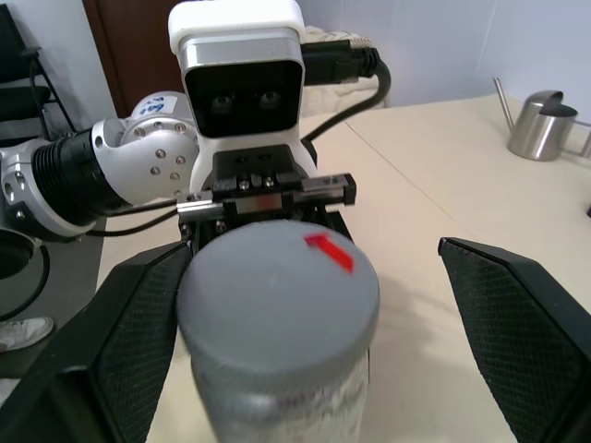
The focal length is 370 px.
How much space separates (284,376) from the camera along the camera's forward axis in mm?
72

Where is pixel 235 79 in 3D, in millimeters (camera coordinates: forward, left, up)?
(124, 19, 47)

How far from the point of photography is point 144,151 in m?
0.212

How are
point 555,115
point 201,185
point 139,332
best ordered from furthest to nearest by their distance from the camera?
point 555,115
point 201,185
point 139,332

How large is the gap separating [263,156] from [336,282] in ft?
0.279

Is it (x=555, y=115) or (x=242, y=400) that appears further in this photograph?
(x=555, y=115)

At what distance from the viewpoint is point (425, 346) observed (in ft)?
0.987

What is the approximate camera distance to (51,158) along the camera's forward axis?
0.215 m

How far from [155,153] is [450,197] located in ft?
1.283

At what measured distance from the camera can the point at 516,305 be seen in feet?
0.230

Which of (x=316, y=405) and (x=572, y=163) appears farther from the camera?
(x=572, y=163)

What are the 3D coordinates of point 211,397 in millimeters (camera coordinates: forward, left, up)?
(81, 17, -40)

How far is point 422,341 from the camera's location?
304 mm

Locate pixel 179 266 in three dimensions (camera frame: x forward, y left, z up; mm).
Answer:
(94, 28, -12)

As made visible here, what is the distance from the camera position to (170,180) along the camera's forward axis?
0.224m

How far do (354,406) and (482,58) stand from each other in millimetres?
954

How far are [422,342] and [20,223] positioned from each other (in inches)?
11.87

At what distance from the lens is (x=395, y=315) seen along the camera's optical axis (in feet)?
1.070

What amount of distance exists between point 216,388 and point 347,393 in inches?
1.21

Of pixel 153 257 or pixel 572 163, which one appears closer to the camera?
pixel 153 257

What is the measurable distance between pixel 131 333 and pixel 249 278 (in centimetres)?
3.2

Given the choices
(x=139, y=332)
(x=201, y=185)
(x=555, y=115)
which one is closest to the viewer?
(x=139, y=332)

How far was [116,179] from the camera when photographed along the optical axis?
8.55 inches
